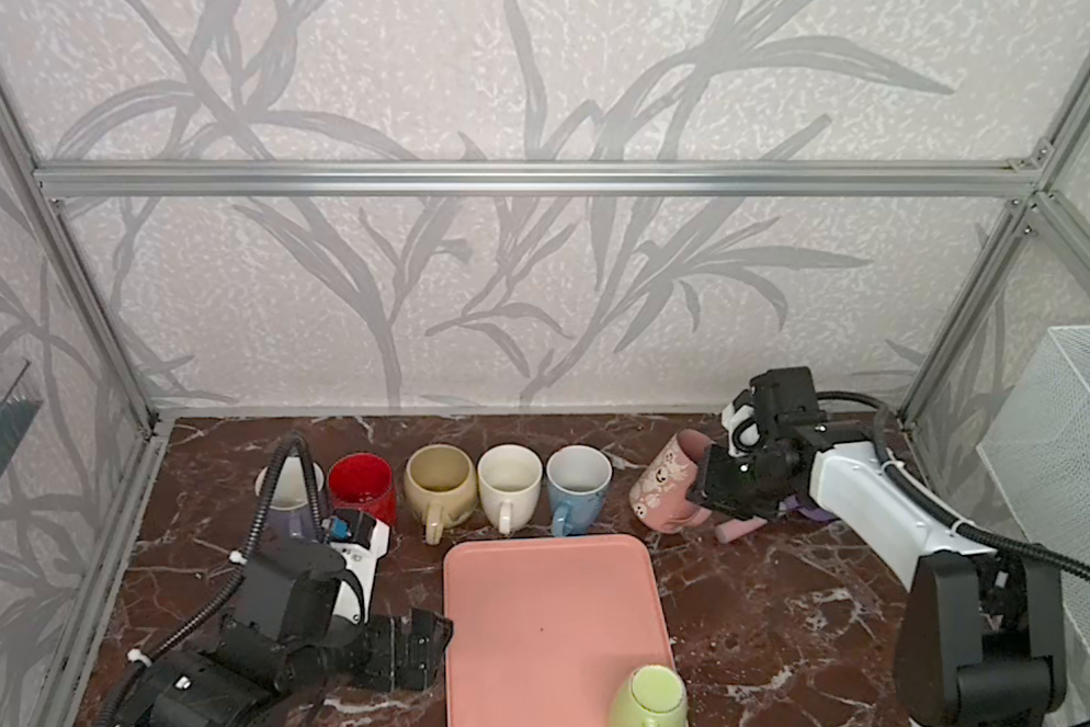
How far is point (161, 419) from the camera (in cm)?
126.0
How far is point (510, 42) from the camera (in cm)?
87.1
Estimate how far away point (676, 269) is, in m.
1.10
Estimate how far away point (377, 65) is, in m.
0.89
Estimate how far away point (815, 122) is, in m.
0.95
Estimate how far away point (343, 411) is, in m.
1.26
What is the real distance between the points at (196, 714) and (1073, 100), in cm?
108.3
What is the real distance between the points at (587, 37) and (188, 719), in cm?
78.4
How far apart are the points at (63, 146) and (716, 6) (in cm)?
75.4
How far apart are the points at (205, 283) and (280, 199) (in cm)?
17.3
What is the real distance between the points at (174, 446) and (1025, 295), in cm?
119.0
